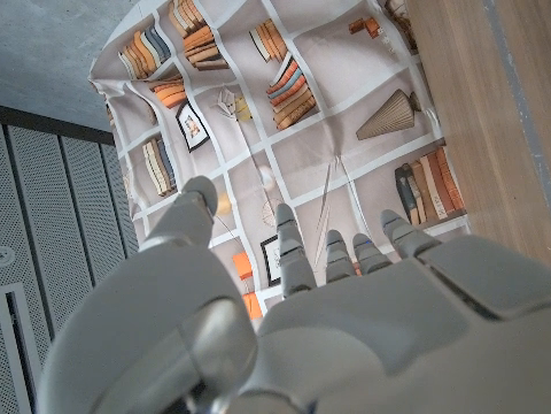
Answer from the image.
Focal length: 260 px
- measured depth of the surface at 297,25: 613 mm
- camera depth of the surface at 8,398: 949 mm
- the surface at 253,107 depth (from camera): 639 mm
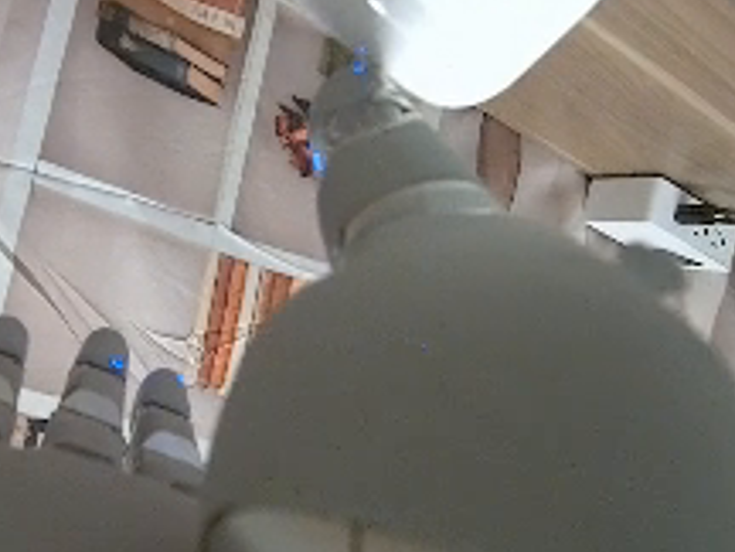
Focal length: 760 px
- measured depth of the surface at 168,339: 570 mm
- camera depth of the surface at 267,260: 629 mm
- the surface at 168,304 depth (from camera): 570 mm
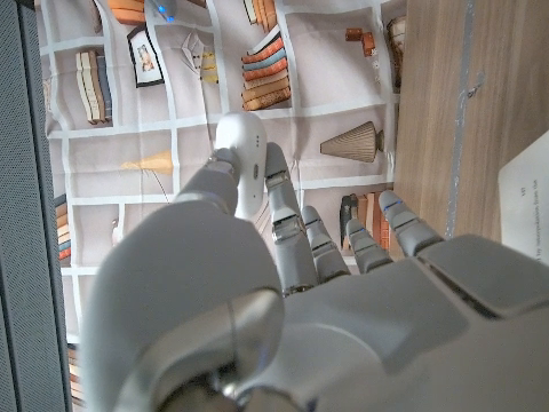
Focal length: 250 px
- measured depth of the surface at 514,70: 182 mm
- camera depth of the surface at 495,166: 197 mm
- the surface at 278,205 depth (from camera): 138 mm
